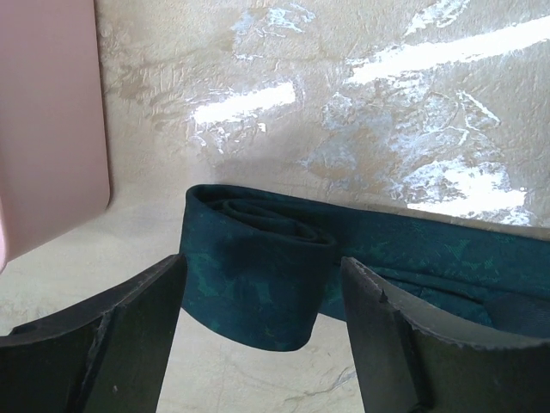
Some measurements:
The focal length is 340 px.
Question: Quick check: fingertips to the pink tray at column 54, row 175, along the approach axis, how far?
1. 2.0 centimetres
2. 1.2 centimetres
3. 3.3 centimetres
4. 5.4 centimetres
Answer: 4

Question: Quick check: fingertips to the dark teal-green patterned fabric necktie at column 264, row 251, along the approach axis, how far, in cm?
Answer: 1.1 centimetres

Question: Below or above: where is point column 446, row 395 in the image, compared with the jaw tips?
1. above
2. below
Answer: 2

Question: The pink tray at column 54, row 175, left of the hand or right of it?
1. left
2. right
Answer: 1

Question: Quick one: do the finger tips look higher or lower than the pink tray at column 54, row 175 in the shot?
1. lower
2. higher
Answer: 1

